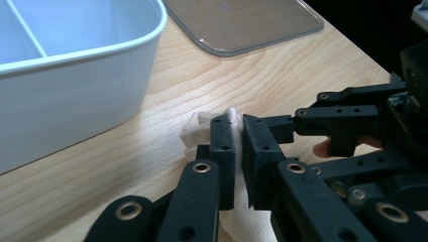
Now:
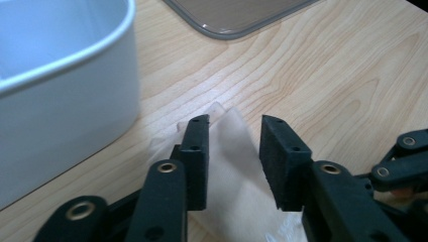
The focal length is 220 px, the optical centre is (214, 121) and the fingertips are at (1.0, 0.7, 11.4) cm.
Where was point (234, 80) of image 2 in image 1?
[224, 90]
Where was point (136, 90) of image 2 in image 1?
[146, 84]
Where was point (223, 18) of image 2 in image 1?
[219, 38]
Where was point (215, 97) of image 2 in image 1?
[207, 102]
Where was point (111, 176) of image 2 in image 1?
[111, 156]
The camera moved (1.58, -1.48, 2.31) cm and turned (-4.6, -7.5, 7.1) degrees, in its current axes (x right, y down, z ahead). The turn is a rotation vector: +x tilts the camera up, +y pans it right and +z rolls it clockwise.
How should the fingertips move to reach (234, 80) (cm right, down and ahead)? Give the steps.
In image 1: (224, 90)
Lens distortion: small
With the camera's turn undone = (224, 90) rotated by (4.6, 7.5, -7.1) degrees = (248, 68)
Disparity in x = 248 − 234 = 14 px
Pixels from centre = 248 − 214 = 34 px
Depth = (focal length × move right − pixels from centre × move ahead) / disparity = (220 × 1.58 − 34 × 2.31) / 14 = (347.6 − 78.54) / 14 = 269.06 / 14 = 19.2 cm
Right of the camera = (x − centre x) × depth / focal length = (234 − 214) × 19.2 / 220 = 1.7 cm
Down from the camera = (y − centre y) × depth / focal length = (80 − 121) × 19.2 / 220 = -3.6 cm
Offset = (right, down, depth) − fingertips = (1.7, -3.6, 19.2) − (1.0, 0.7, 11.4) = (0.7, -4.3, 7.8) cm
Would the fingertips close on that exact spot? no
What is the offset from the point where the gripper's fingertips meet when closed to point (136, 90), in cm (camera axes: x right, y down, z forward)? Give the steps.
In image 1: (146, 84)
Lens distortion: small
With the camera's turn undone = (146, 84) rotated by (4.6, 7.5, -7.1) degrees = (171, 74)
Disparity in x = 171 − 136 = 35 px
Pixels from centre = 171 − 214 = -43 px
Depth = (focal length × move right − pixels from centre × move ahead) / disparity = (220 × 1.58 − (-43) × 2.31) / 35 = (347.6 − (-99.33)) / 35 = 446.93 / 35 = 12.8 cm
Right of the camera = (x − centre x) × depth / focal length = (136 − 214) × 12.8 / 220 = -4.5 cm
Down from the camera = (y − centre y) × depth / focal length = (90 − 121) × 12.8 / 220 = -1.8 cm
Offset = (right, down, depth) − fingertips = (-4.5, -1.8, 12.8) − (1.0, 0.7, 11.4) = (-5.5, -2.5, 1.4) cm
Would the fingertips close on that exact spot? no
